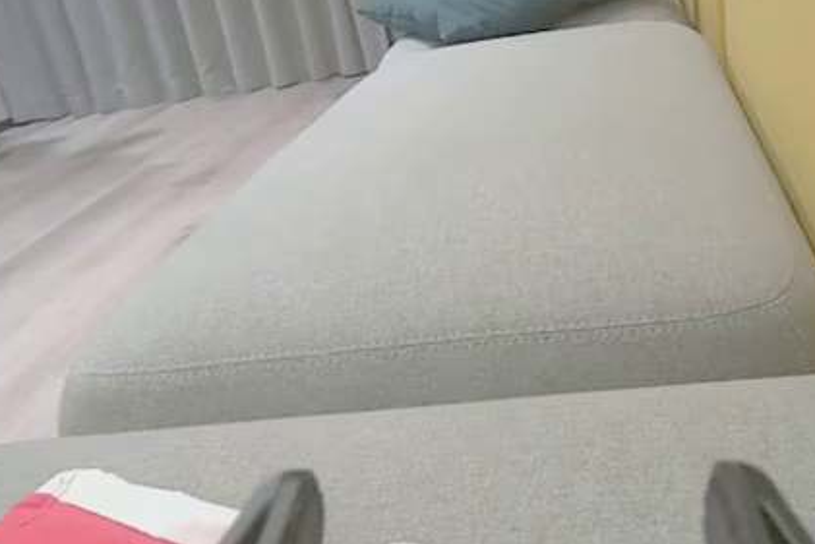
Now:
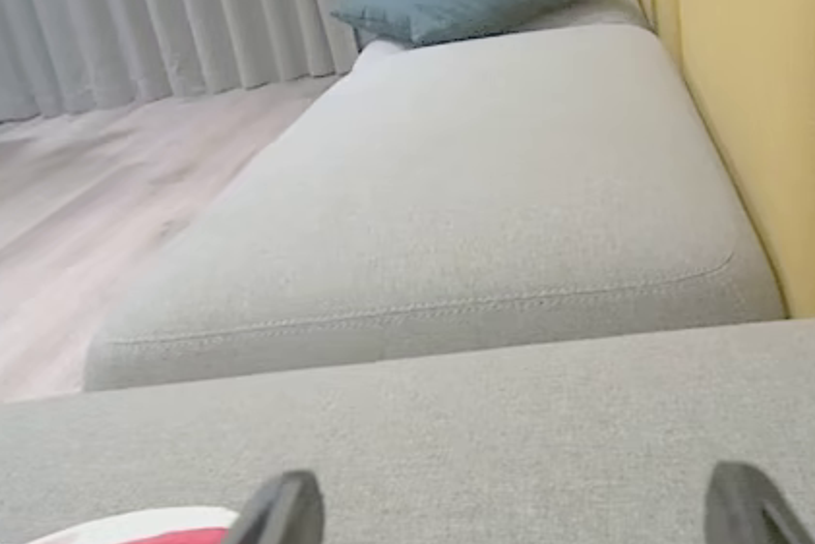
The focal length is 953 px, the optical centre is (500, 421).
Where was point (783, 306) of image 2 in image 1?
out of view
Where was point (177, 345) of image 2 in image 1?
[158, 379]
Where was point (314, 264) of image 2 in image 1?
[314, 288]
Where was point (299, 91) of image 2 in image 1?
[329, 91]
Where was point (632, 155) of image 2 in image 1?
[673, 166]
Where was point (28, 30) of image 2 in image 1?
[58, 28]
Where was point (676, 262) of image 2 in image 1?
[725, 291]
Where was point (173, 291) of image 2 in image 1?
[158, 316]
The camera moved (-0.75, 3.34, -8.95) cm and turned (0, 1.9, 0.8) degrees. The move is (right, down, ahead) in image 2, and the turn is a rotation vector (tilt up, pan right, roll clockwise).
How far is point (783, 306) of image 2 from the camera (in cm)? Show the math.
Same point in image 1: out of view, so can't triangulate
Estimated depth ≈ 73.4 cm
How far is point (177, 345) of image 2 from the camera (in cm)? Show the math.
Same point in image 1: (158, 379)
Lens distortion: small
Without the rotation = (158, 379) rotated by (0, -1.9, -0.8) degrees = (121, 384)
Shift in x = 121 − 177 = -56 px
Pixels from centre = 121 − 500 = -379 px
Depth = (focal length × move right − pixels from centre × move ahead) ÷ shift = (953 × (-0.75) − (-379) × (-8.95)) ÷ (-56) = (-714.75 − 3392.05) ÷ (-56) = -4106.8 ÷ (-56) = 73.3 cm
